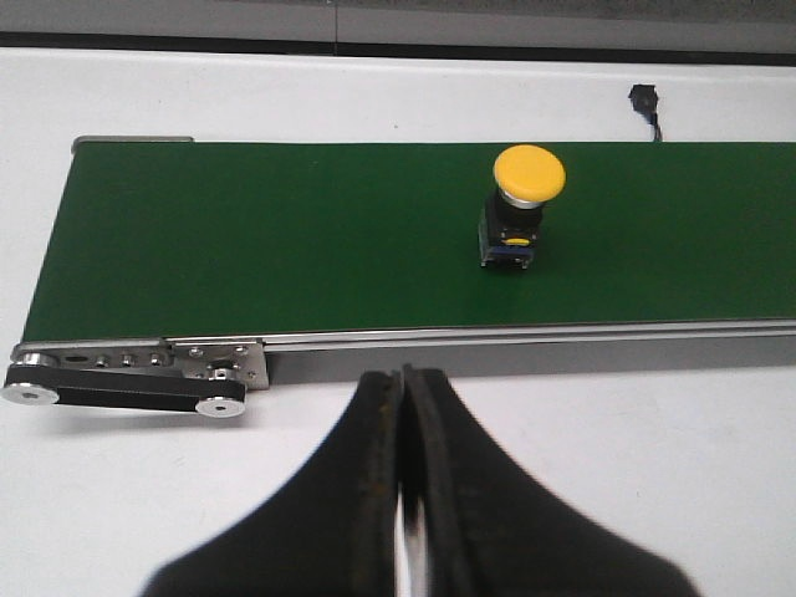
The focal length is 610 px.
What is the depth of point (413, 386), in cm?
11.0
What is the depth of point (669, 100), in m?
0.586
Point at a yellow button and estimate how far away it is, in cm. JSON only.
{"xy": [529, 173], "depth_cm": 32.7}
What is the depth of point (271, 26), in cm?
56.7
